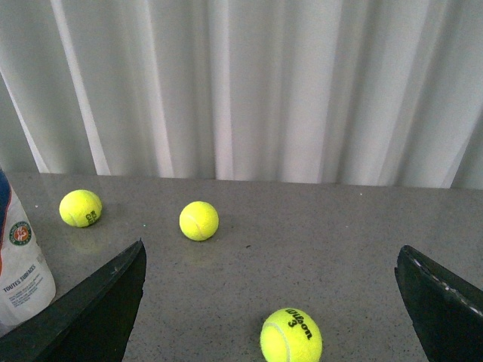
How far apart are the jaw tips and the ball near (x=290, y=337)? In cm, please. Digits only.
24.7
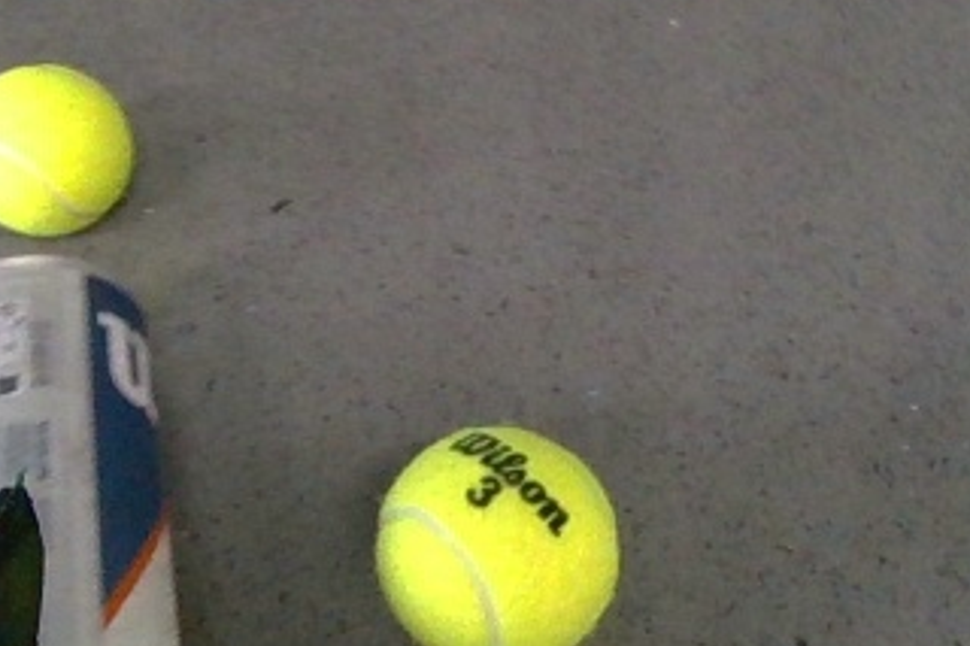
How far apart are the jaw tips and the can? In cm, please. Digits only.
28.2
